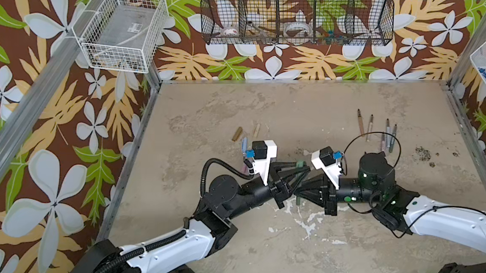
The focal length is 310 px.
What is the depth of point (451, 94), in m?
1.242
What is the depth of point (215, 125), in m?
1.095
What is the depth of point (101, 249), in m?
0.452
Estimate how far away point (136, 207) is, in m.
0.913
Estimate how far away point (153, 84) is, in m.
1.240
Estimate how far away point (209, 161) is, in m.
0.627
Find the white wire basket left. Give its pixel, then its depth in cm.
(124, 28), 87.3 cm
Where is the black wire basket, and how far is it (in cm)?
(297, 10), 100.1 cm
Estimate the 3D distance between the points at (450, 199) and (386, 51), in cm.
55.1
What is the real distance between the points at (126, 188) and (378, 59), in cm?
97.9
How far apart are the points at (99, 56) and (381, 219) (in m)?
0.776
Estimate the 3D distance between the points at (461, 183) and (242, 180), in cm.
69.7
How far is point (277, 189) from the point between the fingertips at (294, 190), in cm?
10.2
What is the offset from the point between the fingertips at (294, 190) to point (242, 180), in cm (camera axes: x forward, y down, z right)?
-4.6, -3.3, -11.7
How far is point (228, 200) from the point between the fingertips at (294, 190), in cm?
19.9
